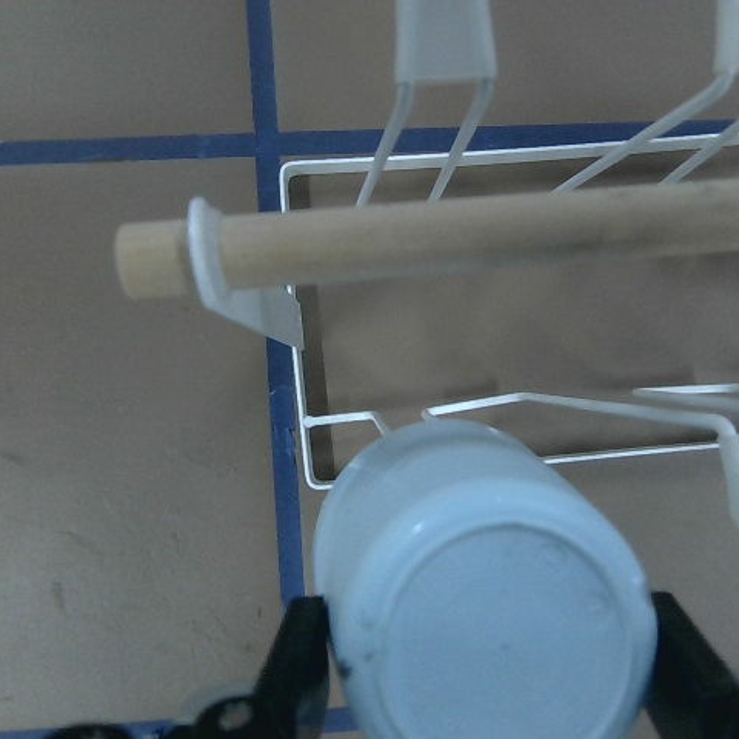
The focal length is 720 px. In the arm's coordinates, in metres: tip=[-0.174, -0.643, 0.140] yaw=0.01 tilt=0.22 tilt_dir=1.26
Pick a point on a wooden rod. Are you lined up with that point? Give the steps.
Wooden rod: at (328, 245)
Spot straight below the gripper: (479, 627)
Offset right in the image ≈ -0.029 m
Offset up in the image ≈ 0.076 m
Image right, in the arm's axes = (cos(yaw), sin(yaw)) = (cos(0.01), sin(0.01)) = (1.000, 0.010)
Image up, in the arm's axes = (-sin(yaw), cos(yaw)) = (-0.010, 1.000)
Move = offset right * image right + offset up * image up = -0.029 * (1.000, 0.010) + 0.076 * (-0.010, 1.000) = (-0.030, 0.076) m
Goal = tip + move = (-0.174, -0.643) + (-0.030, 0.076) = (-0.204, -0.567) m
Length of the move = sqrt((-0.030)^2 + 0.076^2) = 0.082 m
Lined up (within 0.02 m)? 0.082 >= 0.02, so no
